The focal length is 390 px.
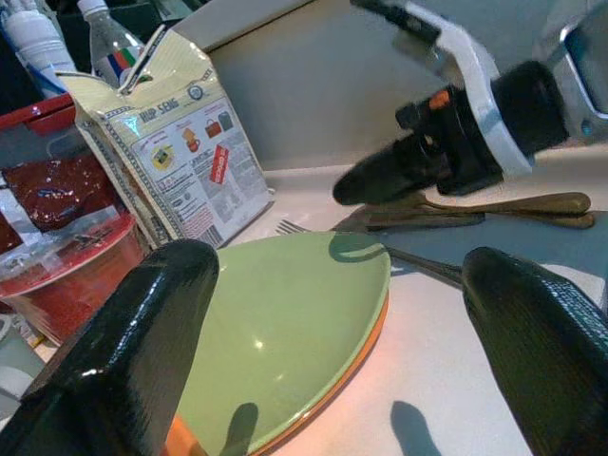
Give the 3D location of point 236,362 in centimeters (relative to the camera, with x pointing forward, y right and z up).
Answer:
(25.1, -4.6, -8.7)

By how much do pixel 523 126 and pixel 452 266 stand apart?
11.1 cm

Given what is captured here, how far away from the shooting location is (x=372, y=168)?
239 millimetres

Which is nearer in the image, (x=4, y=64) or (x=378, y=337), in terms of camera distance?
(x=378, y=337)

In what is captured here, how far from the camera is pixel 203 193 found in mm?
421

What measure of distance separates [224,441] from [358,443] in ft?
0.221

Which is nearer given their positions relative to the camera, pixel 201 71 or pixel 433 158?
pixel 433 158

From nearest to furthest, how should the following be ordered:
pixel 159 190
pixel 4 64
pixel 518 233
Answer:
pixel 518 233
pixel 159 190
pixel 4 64

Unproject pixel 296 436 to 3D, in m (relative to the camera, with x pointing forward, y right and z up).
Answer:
(0.197, -0.005, -0.106)

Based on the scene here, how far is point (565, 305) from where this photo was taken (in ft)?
0.219

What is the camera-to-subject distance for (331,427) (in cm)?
19.5

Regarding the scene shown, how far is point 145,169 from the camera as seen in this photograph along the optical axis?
15.01 inches

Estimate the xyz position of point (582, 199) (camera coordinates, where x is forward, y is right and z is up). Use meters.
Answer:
(0.270, 0.194, 0.021)

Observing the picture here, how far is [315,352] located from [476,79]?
0.172 meters

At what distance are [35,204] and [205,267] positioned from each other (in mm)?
393

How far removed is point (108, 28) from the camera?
0.437 metres

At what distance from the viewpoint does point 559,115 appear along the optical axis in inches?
7.05

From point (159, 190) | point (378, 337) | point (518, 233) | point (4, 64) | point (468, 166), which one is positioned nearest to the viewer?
point (468, 166)

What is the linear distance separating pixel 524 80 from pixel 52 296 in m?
0.366

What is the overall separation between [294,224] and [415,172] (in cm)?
22.2

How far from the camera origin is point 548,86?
0.584 ft

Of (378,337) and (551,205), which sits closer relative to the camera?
(378,337)

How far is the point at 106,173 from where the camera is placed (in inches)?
16.22
